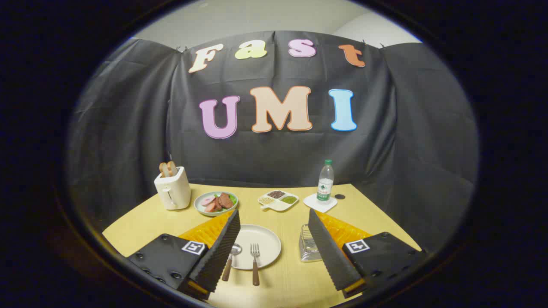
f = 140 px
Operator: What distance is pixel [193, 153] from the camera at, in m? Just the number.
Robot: 0.845
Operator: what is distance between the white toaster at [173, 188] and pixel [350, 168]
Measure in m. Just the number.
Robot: 0.956
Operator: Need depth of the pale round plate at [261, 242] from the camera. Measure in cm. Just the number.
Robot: 35.2
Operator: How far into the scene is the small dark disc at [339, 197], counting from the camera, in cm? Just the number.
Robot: 63.3
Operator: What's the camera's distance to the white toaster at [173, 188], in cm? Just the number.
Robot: 47.4
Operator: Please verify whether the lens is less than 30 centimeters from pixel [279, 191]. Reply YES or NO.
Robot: NO.
